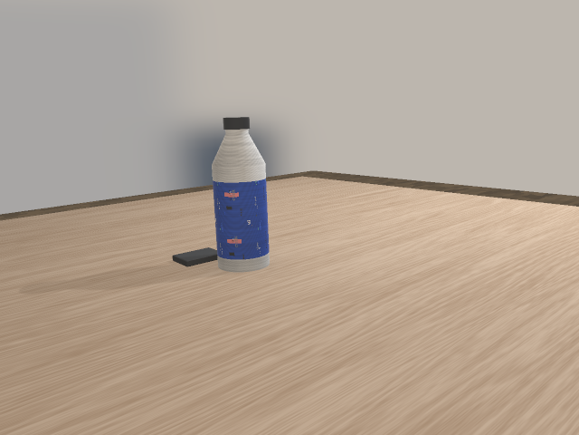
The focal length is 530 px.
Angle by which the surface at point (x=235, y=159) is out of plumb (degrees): 28
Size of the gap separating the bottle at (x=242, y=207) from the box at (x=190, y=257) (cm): 1
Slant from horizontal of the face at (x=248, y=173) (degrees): 90
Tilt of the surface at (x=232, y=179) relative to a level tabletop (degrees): 89
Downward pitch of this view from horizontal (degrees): 12
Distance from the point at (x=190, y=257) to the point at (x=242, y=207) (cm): 11
